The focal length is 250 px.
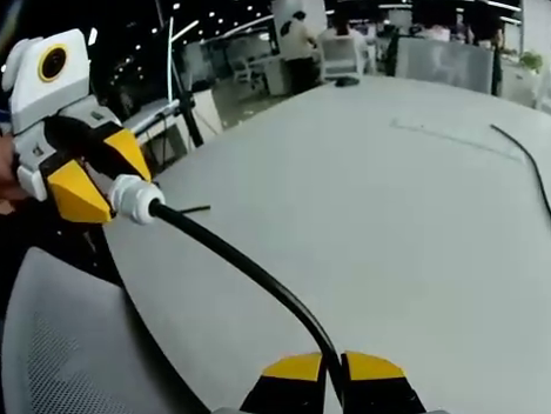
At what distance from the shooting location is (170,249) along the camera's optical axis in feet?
1.130

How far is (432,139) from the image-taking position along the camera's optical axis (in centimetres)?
40.9

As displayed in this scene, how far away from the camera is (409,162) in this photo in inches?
14.16

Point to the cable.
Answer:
(246, 268)

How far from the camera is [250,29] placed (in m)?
4.459

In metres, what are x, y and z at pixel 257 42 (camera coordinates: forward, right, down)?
(4.574, -0.564, -3.564)

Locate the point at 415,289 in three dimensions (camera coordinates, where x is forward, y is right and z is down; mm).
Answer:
(195, 128, 76)

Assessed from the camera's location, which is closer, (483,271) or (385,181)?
(483,271)

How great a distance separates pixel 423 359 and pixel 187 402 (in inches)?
8.68

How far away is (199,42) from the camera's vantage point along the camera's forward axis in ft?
14.892

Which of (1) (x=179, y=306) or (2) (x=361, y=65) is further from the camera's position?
(2) (x=361, y=65)

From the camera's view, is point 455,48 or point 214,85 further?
point 214,85

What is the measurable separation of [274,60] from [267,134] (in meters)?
3.758

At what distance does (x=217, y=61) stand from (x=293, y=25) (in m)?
2.511

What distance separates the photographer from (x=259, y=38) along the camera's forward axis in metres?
4.535

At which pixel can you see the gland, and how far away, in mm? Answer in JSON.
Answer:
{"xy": [135, 200], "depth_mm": 102}

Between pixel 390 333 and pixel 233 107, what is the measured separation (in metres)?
4.455

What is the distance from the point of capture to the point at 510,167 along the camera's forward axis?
0.949 ft

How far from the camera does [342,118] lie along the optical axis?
583 mm
